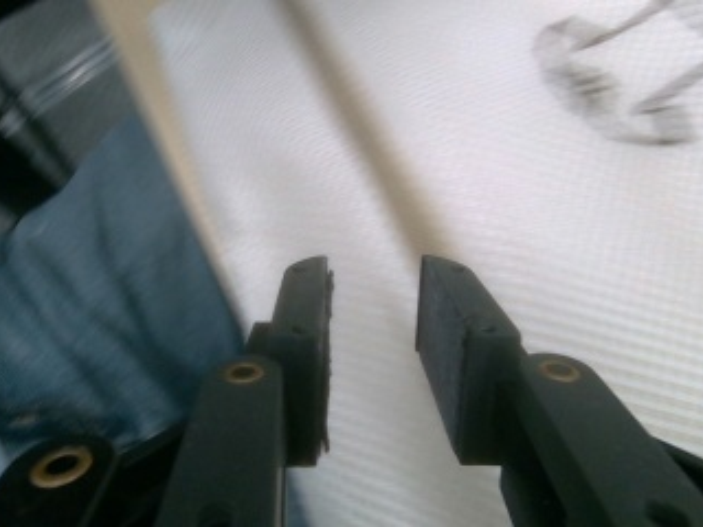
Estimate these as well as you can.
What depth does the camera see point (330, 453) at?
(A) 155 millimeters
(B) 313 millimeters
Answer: A
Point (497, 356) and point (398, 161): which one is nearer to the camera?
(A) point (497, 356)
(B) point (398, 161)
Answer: A
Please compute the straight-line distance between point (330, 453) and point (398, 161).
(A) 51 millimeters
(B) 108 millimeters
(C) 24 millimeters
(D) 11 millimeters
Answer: B
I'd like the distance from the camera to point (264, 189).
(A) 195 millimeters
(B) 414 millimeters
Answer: A
